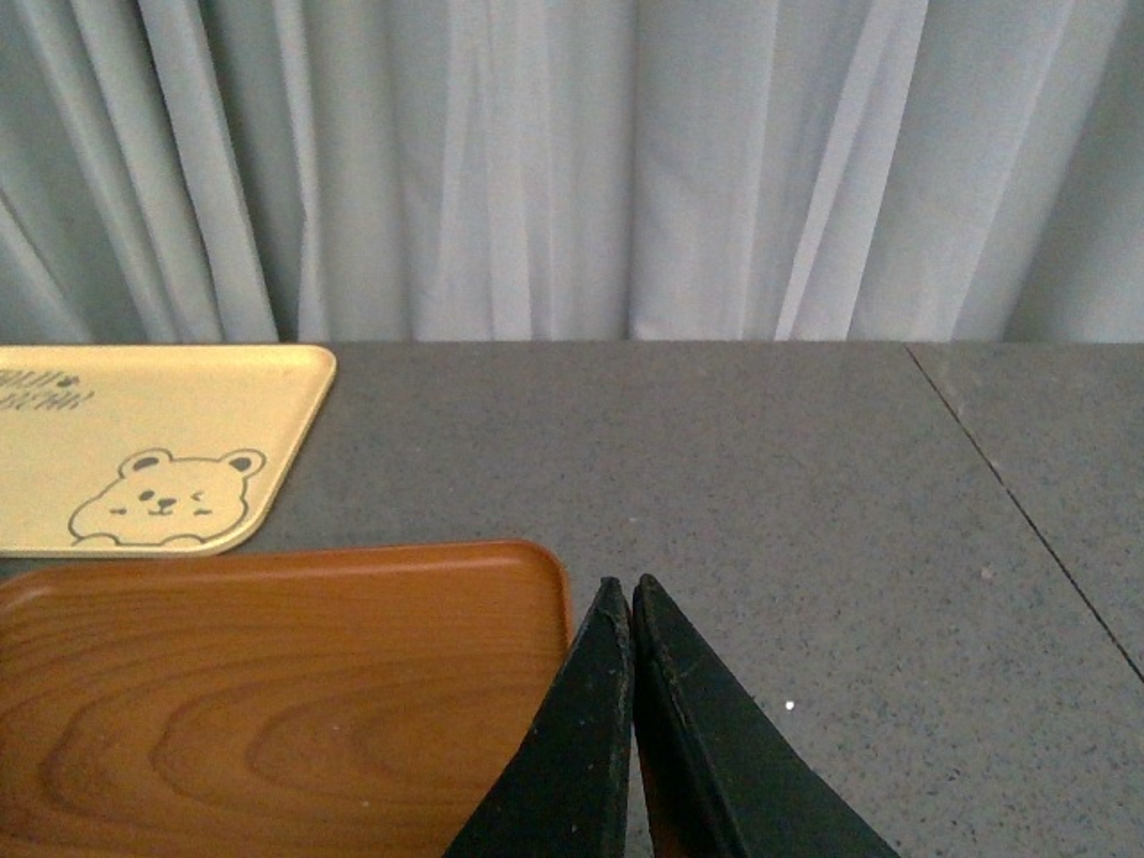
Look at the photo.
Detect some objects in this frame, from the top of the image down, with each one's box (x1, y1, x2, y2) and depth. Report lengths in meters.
- white curtain: [0, 0, 1144, 341], 0.521 m
- yellow bear cutting board: [0, 345, 336, 556], 0.485 m
- brown tray: [0, 542, 570, 858], 0.329 m

